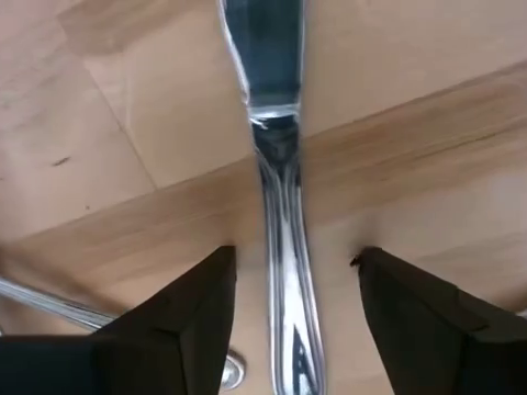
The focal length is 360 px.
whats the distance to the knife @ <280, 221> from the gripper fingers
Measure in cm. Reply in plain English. The Euclidean distance from the gripper fingertips to the knife @ <280, 221> is 1.7 cm.
